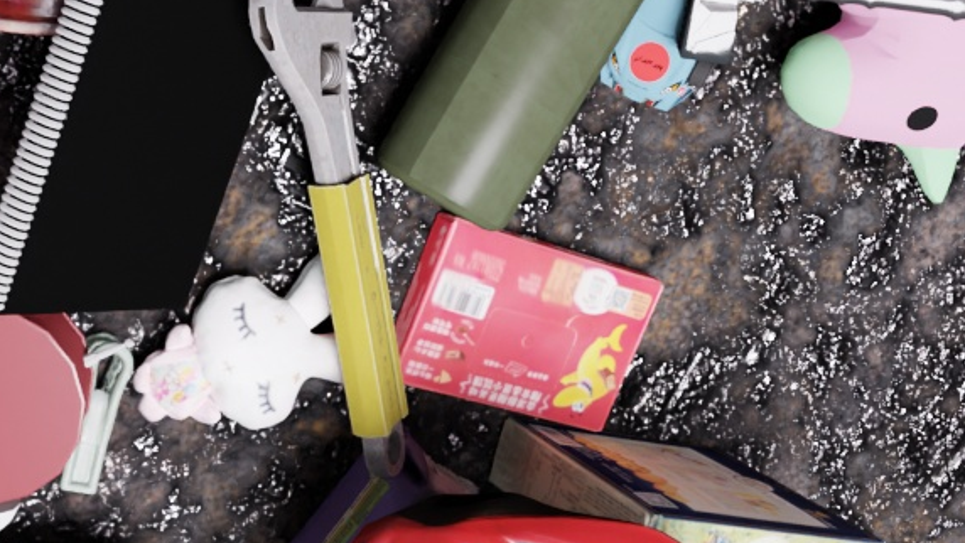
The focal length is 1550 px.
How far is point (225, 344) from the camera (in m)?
0.731
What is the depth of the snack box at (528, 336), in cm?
80.4
